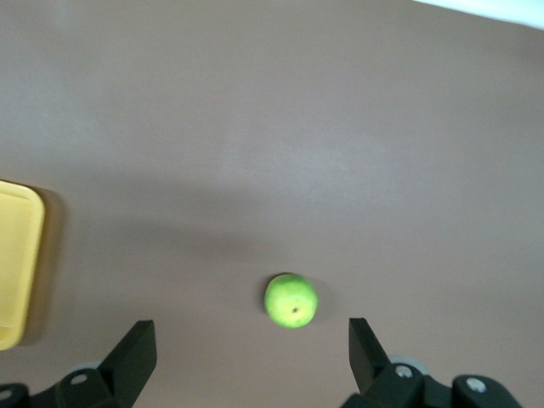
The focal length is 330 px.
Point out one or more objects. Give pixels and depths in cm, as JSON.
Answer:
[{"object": "green apple", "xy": [292, 300], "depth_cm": 46.9}]

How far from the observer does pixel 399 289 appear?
0.537 meters

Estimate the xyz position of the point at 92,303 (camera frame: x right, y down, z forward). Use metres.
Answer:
(-0.298, 0.160, 0.535)

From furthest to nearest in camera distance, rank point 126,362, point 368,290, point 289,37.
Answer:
point 368,290 → point 289,37 → point 126,362

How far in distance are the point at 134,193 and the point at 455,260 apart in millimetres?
528

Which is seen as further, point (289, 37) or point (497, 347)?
point (497, 347)

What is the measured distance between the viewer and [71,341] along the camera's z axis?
54.0cm

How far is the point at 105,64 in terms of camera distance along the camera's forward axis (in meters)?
0.503

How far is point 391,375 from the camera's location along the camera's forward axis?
103 millimetres

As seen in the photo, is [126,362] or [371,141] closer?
[126,362]

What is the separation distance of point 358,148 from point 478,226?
23.4 cm

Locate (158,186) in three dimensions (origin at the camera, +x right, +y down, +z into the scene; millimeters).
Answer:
(-183, -30, 520)

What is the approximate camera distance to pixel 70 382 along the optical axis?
10.1cm

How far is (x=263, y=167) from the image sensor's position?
1.700ft

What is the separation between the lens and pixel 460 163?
51.9cm

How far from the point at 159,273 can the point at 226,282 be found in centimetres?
11.0

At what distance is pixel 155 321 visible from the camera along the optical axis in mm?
538

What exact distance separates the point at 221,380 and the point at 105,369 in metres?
0.495
